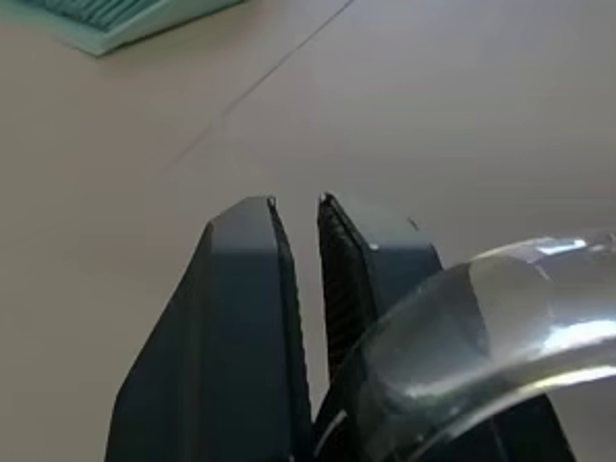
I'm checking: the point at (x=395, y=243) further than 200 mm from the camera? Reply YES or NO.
NO
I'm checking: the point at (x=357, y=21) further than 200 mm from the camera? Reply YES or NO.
YES
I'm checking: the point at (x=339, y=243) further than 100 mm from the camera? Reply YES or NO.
NO
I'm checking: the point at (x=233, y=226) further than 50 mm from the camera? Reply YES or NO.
YES
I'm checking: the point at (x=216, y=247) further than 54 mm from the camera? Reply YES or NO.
YES
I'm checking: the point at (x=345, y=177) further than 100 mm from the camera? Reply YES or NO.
YES
